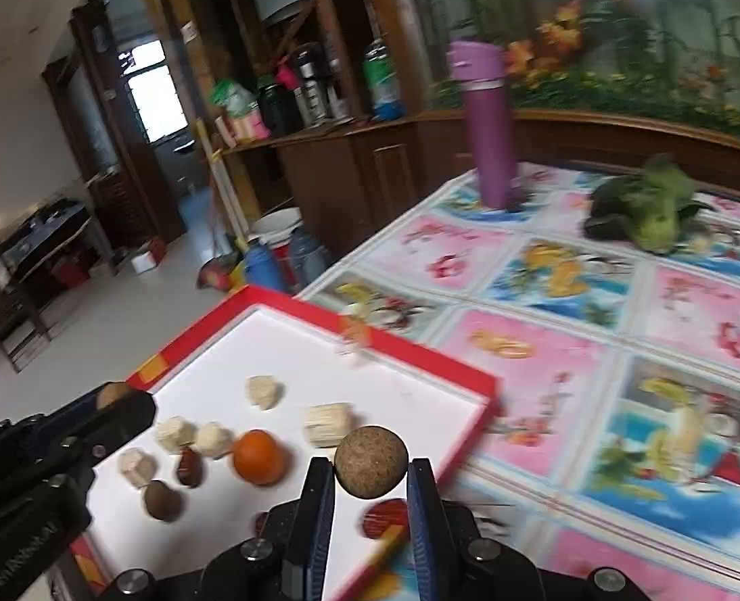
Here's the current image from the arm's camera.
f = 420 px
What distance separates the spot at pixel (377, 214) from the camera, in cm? 155.5
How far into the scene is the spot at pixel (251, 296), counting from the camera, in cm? 38.1
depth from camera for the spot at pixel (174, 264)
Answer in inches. 110.0
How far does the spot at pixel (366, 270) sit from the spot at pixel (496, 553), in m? 0.363
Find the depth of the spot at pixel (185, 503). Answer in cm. 22.2
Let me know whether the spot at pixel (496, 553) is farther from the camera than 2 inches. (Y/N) Y
